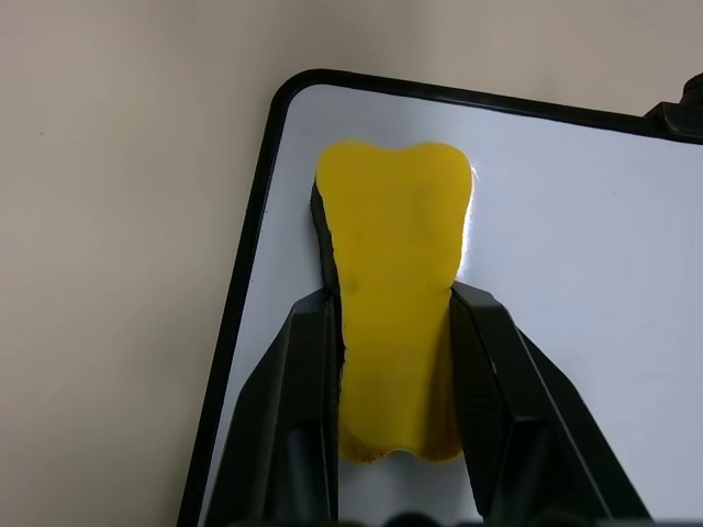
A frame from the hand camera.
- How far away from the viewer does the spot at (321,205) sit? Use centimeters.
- 9.8cm.
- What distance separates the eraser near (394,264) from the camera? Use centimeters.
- 9.5cm.
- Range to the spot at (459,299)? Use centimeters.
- 8.9cm.
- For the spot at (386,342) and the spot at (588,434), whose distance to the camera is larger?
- The spot at (386,342).
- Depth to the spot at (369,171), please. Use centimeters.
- 9.9cm.
